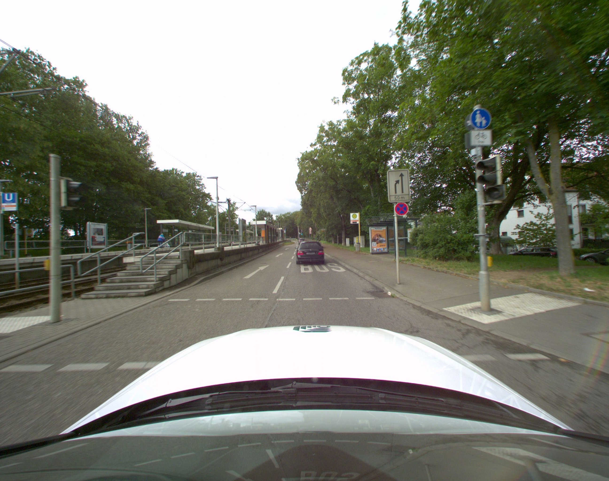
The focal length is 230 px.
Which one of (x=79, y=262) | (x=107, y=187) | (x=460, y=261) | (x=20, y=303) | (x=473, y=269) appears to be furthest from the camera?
(x=107, y=187)

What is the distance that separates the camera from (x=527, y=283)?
6219 millimetres

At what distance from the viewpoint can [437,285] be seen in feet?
22.0

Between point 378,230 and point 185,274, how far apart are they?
13955 mm

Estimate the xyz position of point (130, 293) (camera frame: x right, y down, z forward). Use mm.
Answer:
(-4964, 1498, 6340)

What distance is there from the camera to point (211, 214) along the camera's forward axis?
73.9 m

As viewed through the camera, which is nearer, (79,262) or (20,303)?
(20,303)

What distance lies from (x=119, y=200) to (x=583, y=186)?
4730 cm

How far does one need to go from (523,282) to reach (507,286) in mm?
606

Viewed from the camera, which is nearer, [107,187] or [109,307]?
[109,307]

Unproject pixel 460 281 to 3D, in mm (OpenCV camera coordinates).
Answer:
(4588, 1283, 6908)

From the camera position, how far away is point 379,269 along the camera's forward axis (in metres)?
10.2

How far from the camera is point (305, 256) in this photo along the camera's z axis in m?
13.3

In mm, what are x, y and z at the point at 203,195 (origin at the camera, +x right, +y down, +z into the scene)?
(-24703, -10153, 53408)

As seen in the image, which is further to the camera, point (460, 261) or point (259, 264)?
point (259, 264)

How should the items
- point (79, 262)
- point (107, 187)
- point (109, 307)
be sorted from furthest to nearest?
1. point (107, 187)
2. point (79, 262)
3. point (109, 307)

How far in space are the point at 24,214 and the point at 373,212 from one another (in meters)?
31.1

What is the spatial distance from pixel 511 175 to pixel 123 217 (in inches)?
1872

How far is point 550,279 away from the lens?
6264mm

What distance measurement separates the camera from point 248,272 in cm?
1113

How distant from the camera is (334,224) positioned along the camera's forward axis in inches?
1248

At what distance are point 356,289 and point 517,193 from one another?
58.4ft

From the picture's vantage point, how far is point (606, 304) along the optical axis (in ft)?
14.5
